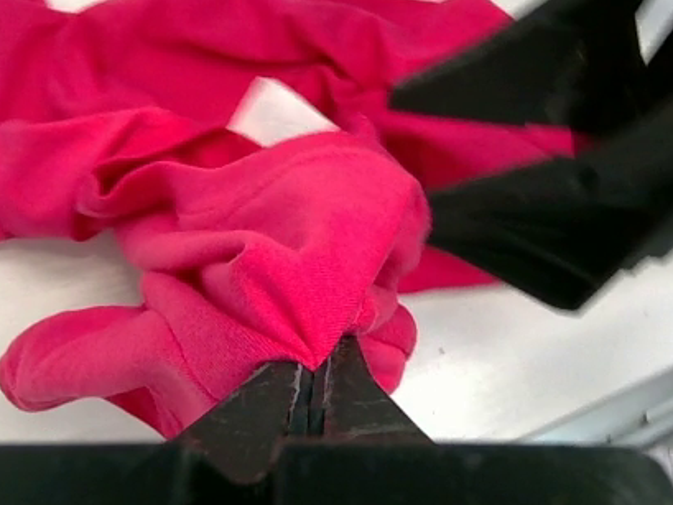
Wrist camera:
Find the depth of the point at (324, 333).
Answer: It's 125 mm away.
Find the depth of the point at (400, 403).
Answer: It's 384 mm away.
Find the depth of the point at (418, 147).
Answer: It's 364 mm away.
